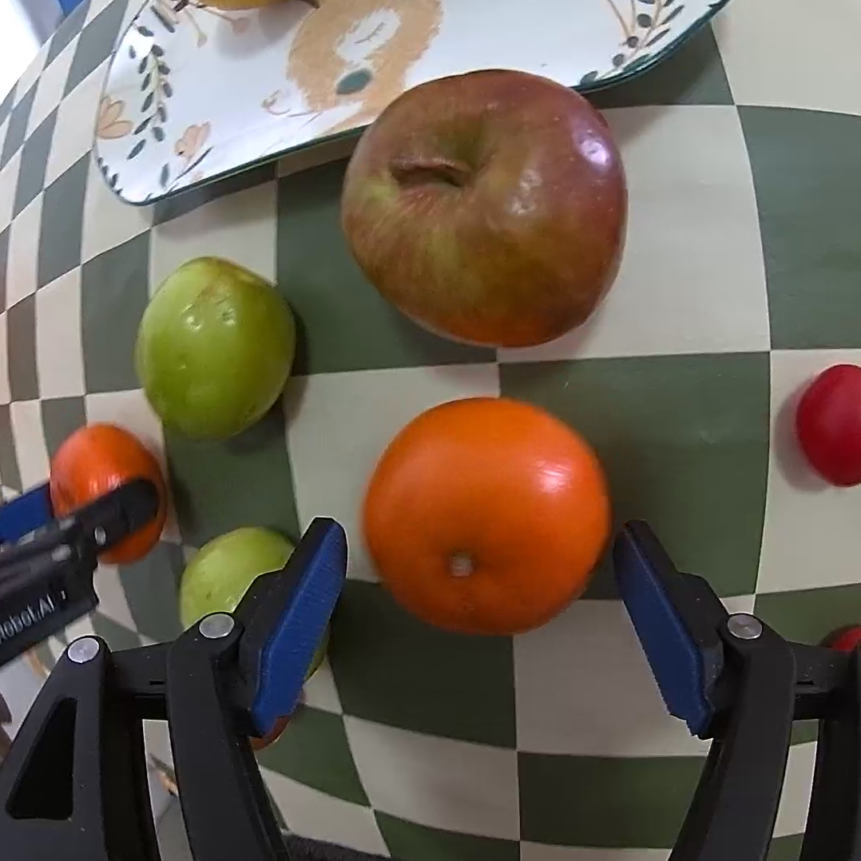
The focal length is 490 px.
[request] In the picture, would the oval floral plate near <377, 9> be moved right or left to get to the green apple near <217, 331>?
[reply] Left.
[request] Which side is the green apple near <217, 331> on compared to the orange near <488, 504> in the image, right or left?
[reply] Left.
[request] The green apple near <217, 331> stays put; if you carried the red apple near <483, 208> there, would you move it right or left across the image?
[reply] Left.
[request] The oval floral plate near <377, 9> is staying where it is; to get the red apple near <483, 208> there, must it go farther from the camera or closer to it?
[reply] Farther.
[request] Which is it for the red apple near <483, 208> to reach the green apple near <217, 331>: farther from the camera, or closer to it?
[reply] Farther.
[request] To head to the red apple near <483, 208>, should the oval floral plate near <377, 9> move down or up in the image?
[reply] Down.
